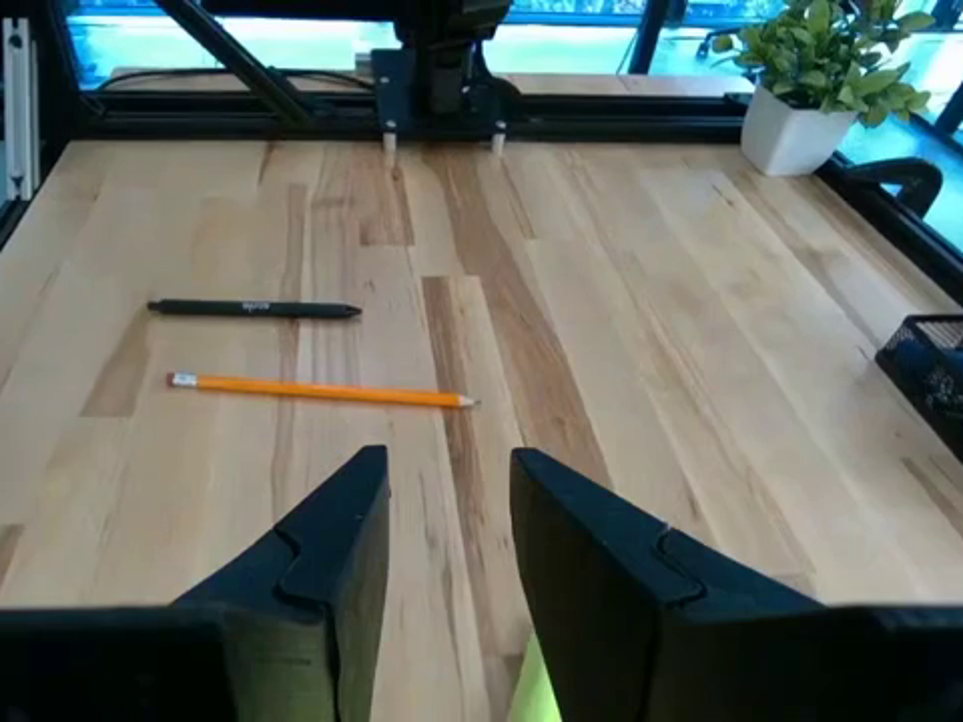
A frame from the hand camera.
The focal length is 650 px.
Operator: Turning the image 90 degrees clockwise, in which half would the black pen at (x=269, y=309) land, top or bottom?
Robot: Top.
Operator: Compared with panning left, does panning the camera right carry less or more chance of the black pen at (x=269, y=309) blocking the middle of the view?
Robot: Less.
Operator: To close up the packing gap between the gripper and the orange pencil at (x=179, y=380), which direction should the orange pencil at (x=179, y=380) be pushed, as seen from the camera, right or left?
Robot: Right.
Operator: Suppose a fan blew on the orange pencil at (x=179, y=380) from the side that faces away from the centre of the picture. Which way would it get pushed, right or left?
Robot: Right.
